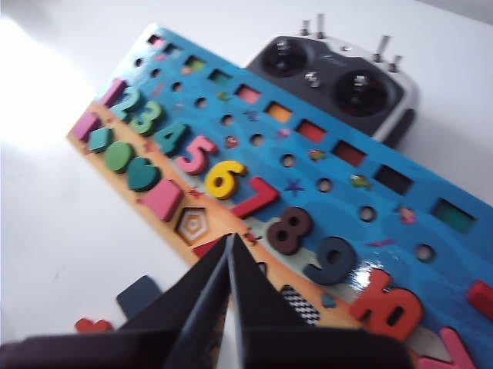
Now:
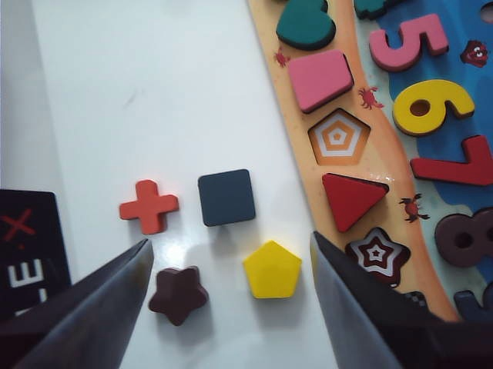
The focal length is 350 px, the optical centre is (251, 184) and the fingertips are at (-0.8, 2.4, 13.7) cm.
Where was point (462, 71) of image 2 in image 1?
[230, 152]
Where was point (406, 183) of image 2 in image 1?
[240, 225]
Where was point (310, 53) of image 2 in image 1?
[153, 188]
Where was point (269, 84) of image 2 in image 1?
[141, 217]
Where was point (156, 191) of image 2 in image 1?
[90, 322]
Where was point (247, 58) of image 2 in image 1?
[121, 210]
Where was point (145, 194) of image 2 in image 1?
[83, 327]
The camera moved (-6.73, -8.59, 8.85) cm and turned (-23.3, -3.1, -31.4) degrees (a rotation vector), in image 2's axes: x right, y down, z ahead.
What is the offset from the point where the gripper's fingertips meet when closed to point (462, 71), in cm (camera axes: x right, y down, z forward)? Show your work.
Same point in image 1: (230, 152)
Lens distortion: small
Corrected for the turn = (230, 152) rotated by (23.3, 3.1, 31.4) degrees = (311, 0)
Disparity in x = 311 - 462 = -151 px
Pixels from centre = 311 - 251 = 60 px
Depth = (focal length * move right - pixels from centre * move ahead) / disparity = (350 * (-6.73) - 60 * 8.85) / (-151) = (-2355.5 - 531) / (-151) = -2886.5 / (-151) = 19.1 cm
Right of the camera = (x - centre x) * depth / focal length = (462 - 251) * 19.1 / 350 = 11.5 cm
Down from the camera = (y - centre y) * depth / focal length = (71 - 184) * 19.1 / 350 = -6.2 cm
From the fingertips = (right, down, depth) - fingertips = (11.5, -6.2, 19.1) - (-0.8, 2.4, 13.7) = (12.3, -8.6, 5.4) cm
Between the fingers? no
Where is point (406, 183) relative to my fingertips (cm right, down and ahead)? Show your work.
Same point in image 1: (240, 225)
Lens distortion: small
Corrected for the turn = (240, 225) rotated by (23.3, 3.1, 31.4) degrees = (277, 80)
Disparity in x = 277 - 406 = -129 px
Pixels from centre = 277 - 251 = 26 px
Depth = (focal length * move right - pixels from centre * move ahead) / disparity = (350 * (-6.73) - 26 * 8.85) / (-129) = (-2355.5 - 230.1) / (-129) = -2585.6 / (-129) = 20.0 cm
Right of the camera = (x - centre x) * depth / focal length = (406 - 251) * 20.0 / 350 = 8.9 cm
Down from the camera = (y - centre y) * depth / focal length = (183 - 184) * 20.0 / 350 = -0.1 cm
From the fingertips = (right, down, depth) - fingertips = (8.9, -0.1, 20.0) - (-0.8, 2.4, 13.7) = (9.7, -2.5, 6.3) cm
Between the fingers? no
